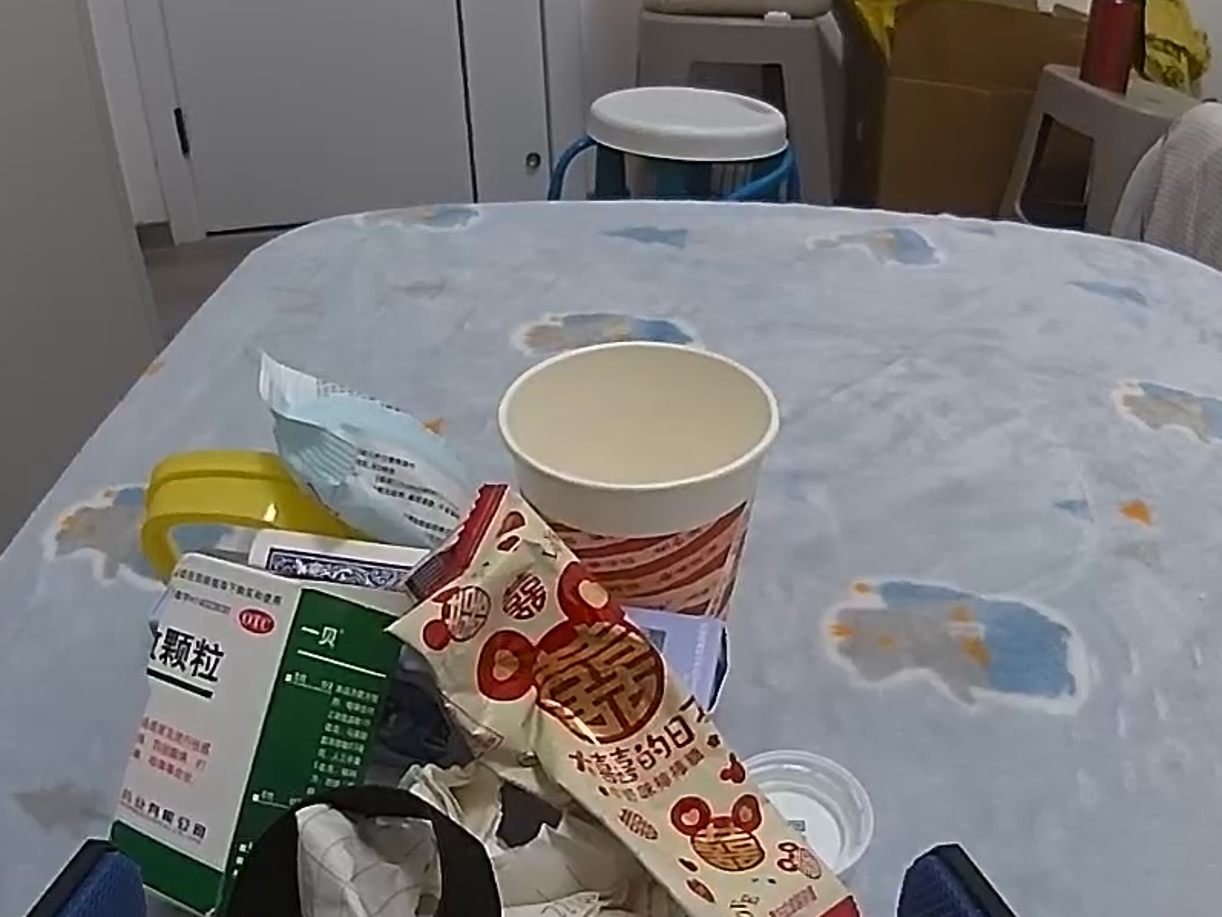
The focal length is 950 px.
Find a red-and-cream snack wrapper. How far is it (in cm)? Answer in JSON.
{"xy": [543, 670], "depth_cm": 20.4}
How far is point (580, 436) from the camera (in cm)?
25.6
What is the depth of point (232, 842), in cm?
19.2
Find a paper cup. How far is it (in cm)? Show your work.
Pixel: (638, 450)
Edges: (500, 429), (750, 501)
Size in pixels = sqrt((750 - 500)^2 + (501 - 429)^2) = 260 px
Actual size: about 6.6 cm
Distance from the camera = focal length * actual size / size in pixels = 950 * 6.6 / 260 = 24.1 cm
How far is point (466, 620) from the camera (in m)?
0.191
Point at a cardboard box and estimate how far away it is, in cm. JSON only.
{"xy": [936, 109], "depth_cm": 124.1}
